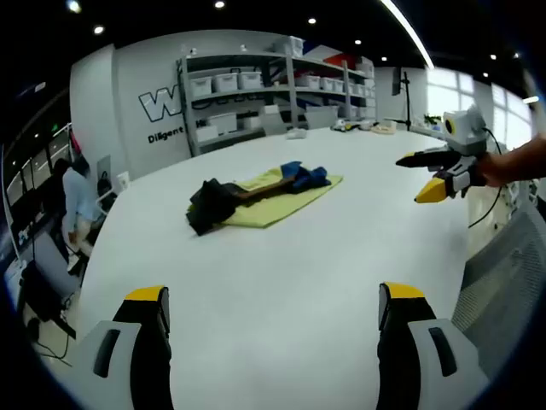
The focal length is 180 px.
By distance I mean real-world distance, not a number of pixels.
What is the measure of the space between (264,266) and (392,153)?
2.500ft

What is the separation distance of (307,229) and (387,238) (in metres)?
0.139

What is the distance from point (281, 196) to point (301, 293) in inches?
9.88

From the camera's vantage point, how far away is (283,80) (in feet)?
9.022

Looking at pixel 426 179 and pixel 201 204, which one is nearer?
pixel 201 204

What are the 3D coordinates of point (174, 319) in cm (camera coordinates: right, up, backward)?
(-12.8, -14.5, -16.7)

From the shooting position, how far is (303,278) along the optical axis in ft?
0.704

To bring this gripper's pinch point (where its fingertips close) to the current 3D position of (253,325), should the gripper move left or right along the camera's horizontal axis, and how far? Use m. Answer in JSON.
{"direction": "left", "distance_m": 0.022}

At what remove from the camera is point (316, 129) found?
1.385m

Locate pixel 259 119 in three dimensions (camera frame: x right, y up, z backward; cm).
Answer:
(-21.6, 109.3, -215.0)

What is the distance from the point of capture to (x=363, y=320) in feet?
0.492

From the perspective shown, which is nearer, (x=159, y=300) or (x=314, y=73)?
(x=159, y=300)

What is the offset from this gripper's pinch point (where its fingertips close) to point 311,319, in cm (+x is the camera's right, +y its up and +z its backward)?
(4.0, -7.3, -4.0)

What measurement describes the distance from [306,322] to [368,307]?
72 mm

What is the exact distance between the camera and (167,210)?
1.378 ft

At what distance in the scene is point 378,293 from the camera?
0.175 m

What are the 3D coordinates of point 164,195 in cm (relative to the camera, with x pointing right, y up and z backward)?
(-37.1, 3.0, -51.7)

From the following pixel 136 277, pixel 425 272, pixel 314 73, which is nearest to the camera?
pixel 425 272

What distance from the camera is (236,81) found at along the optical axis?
1856 mm

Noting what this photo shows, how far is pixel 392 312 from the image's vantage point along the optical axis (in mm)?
66

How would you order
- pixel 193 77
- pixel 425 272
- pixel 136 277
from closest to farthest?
1. pixel 425 272
2. pixel 136 277
3. pixel 193 77

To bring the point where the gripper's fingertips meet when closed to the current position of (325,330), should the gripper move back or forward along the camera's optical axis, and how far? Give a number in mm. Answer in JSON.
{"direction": "forward", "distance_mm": 25}

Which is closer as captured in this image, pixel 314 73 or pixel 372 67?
pixel 314 73

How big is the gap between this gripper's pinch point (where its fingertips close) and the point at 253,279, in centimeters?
11.3

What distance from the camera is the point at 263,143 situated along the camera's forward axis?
101.7 cm

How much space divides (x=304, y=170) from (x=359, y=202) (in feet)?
0.495

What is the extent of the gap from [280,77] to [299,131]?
8.246 feet
